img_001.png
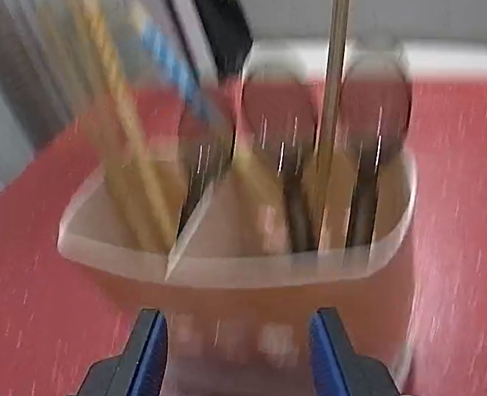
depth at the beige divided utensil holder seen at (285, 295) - 16.4 cm
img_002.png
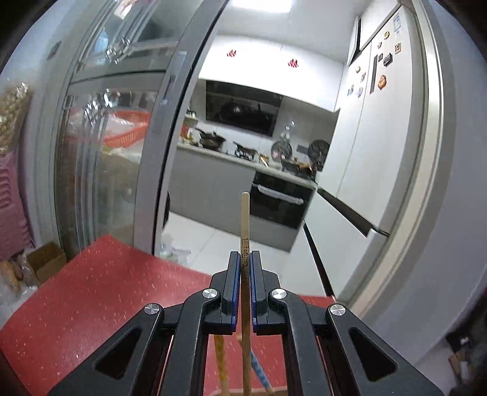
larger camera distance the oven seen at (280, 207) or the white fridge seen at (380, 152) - the oven
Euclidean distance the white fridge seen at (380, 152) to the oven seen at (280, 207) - 133.8 cm
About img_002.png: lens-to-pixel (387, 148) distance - 46.3 cm
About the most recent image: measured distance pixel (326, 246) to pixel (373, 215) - 34.8 cm
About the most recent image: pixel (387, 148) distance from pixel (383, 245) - 31.2 cm
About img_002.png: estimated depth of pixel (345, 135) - 91.6 cm
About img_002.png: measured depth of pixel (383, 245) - 43.1 cm
